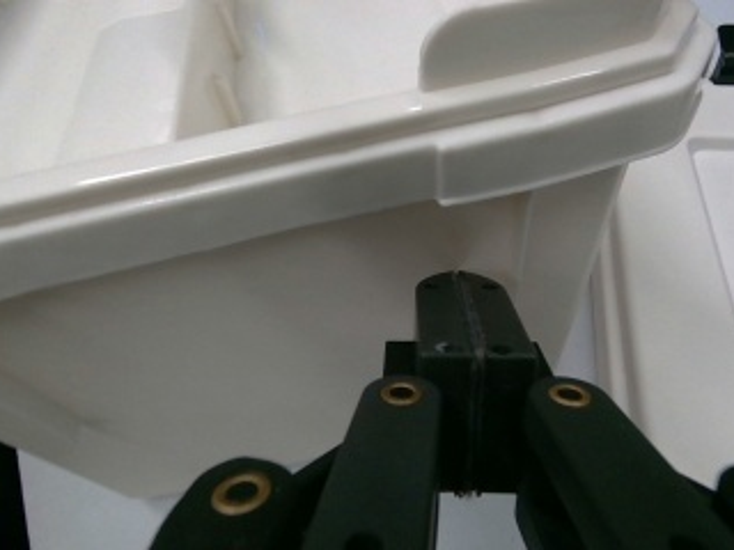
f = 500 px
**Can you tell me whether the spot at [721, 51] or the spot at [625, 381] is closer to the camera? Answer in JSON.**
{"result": "spot at [625, 381]"}

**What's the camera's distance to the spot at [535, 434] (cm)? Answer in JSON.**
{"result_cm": 6.5}

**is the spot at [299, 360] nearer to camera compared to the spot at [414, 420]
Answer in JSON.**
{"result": false}

